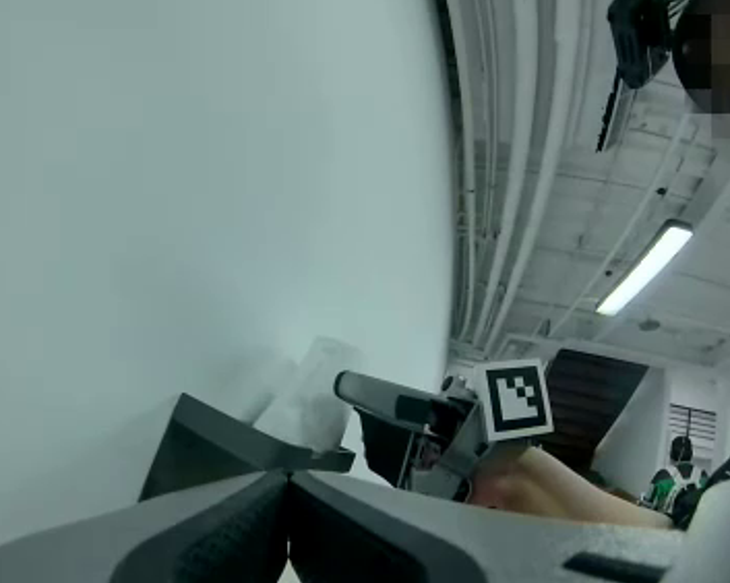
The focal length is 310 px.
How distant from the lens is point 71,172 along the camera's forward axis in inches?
3.97

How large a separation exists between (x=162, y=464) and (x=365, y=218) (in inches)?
16.47

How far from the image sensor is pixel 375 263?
1.852 ft

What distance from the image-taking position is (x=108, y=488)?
0.125 m

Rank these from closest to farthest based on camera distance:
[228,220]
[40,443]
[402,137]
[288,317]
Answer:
[40,443], [228,220], [288,317], [402,137]

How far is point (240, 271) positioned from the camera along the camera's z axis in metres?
0.229

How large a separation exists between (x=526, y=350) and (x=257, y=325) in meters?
4.467

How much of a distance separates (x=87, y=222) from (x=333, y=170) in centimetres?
29.1

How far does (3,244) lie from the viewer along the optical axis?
0.074 meters

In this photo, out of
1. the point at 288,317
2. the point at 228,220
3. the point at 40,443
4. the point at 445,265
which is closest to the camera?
the point at 40,443

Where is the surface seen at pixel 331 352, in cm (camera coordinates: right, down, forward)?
(-3.0, 5.7, 28.7)

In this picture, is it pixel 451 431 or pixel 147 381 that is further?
pixel 451 431

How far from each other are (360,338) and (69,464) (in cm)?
47.2

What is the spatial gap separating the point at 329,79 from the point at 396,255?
426mm

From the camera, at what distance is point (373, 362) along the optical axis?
665mm

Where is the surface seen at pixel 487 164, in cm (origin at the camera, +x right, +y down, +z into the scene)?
(70.6, -71.5, 176.3)

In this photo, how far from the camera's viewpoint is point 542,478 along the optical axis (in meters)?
0.247

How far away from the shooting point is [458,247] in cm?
258.7

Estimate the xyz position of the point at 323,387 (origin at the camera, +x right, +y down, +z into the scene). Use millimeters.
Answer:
(-35, 86, 270)

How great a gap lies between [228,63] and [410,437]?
1.170ft

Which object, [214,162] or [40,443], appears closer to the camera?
[40,443]

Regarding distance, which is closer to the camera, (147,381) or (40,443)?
(40,443)

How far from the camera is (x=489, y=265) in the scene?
259.6 centimetres
